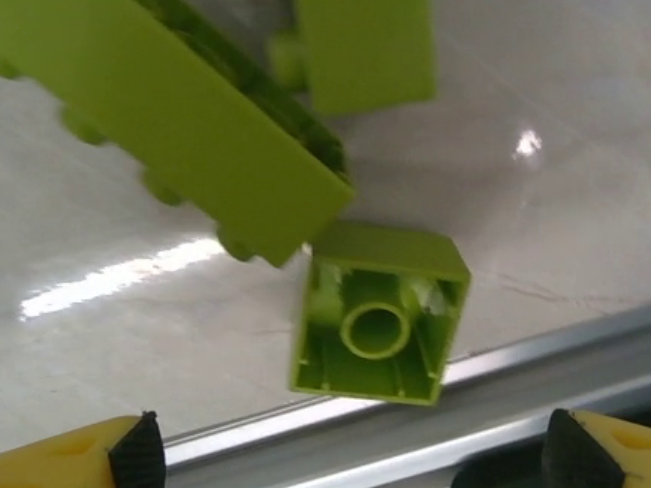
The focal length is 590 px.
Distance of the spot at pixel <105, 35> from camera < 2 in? no
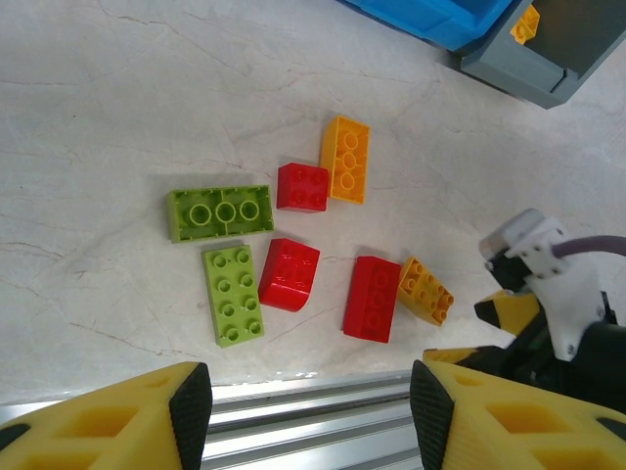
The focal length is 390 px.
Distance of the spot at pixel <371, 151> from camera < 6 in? no
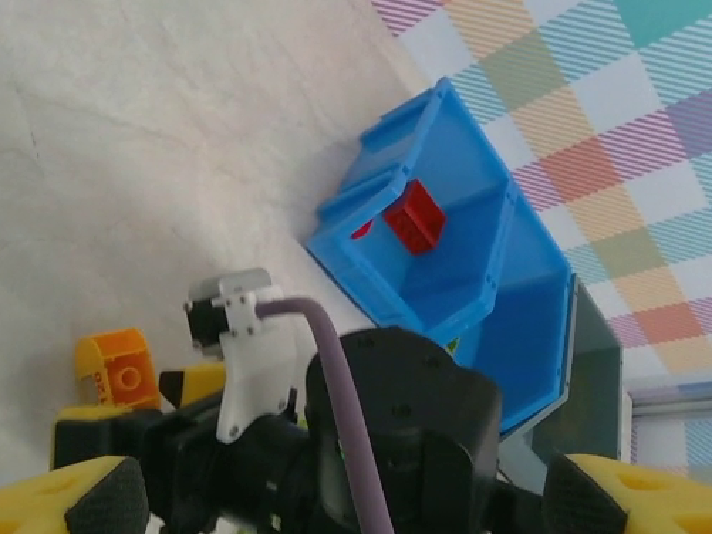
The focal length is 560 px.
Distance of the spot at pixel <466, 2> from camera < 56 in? yes
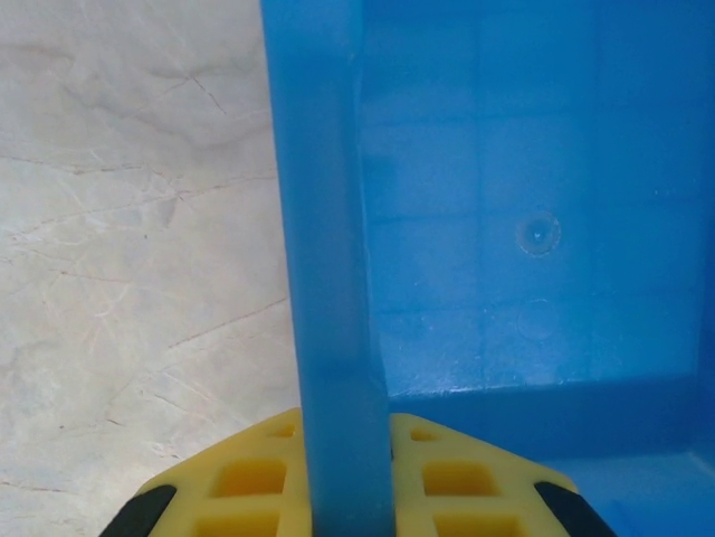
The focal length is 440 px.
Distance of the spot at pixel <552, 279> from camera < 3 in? no
